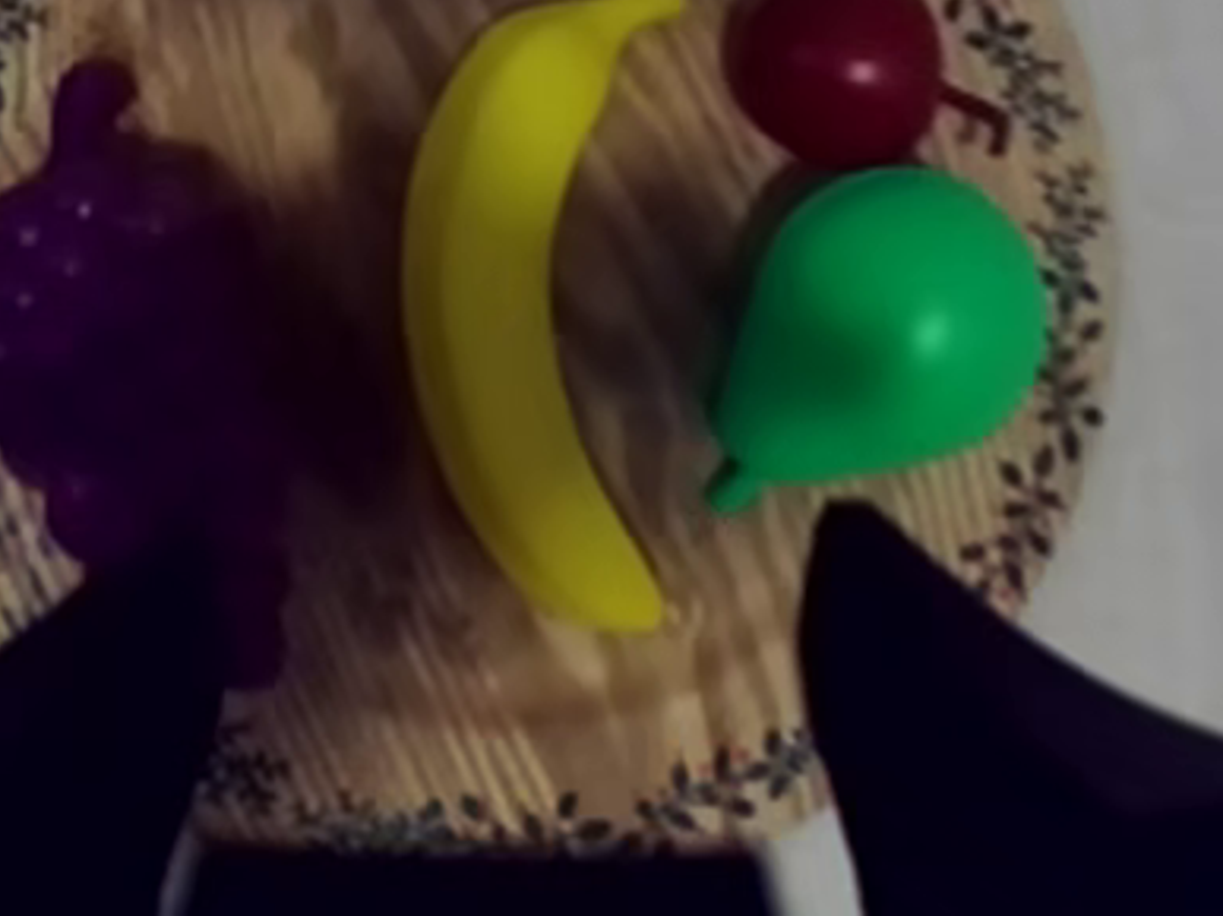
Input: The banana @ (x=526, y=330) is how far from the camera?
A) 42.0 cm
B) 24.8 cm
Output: B
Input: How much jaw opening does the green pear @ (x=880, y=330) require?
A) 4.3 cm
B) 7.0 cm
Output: B
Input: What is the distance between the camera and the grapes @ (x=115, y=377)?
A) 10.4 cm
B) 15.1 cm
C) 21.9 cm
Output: C
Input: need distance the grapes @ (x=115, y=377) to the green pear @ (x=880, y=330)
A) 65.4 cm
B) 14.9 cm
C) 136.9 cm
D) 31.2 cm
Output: B
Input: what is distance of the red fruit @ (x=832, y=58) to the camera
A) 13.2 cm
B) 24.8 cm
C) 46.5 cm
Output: B
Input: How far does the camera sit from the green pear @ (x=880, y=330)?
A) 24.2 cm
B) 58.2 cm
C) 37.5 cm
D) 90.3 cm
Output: A
